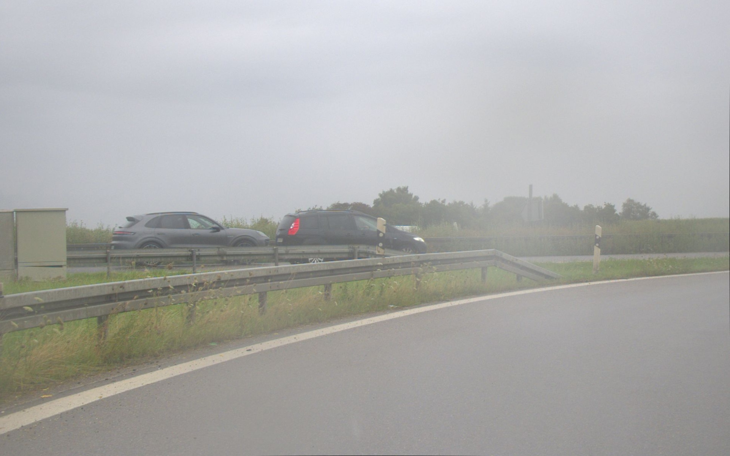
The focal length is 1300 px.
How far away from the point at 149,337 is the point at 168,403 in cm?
256

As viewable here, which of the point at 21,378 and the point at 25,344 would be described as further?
the point at 25,344

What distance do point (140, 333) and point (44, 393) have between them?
87.3 inches

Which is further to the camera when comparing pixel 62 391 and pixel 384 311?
pixel 384 311

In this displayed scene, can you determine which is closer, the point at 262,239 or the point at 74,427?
the point at 74,427

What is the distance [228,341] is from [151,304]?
113 centimetres

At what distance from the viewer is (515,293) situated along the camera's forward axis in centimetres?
2245

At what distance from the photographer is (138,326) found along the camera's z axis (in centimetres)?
1232

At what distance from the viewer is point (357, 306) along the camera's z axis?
18.3m

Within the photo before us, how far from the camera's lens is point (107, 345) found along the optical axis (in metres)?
11.9

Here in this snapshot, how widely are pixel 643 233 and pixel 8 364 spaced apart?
4107cm

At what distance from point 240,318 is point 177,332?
2.27 metres

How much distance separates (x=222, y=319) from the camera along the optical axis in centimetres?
1483

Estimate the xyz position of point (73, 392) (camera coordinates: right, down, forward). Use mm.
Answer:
(-2226, 1298, 10038)

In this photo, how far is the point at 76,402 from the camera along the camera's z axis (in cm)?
954

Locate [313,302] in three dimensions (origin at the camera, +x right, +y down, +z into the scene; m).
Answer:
(-0.66, 1.06, 17.63)

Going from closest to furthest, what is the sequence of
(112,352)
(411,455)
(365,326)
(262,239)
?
(411,455) < (112,352) < (365,326) < (262,239)

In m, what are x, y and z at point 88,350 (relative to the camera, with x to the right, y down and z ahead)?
(-2.49, 1.14, 11.83)

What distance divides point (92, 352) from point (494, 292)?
11974mm

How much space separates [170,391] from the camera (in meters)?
10.3

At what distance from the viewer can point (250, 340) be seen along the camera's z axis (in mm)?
14239

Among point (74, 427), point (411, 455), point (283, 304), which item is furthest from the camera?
point (283, 304)

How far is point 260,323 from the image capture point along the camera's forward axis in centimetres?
1513
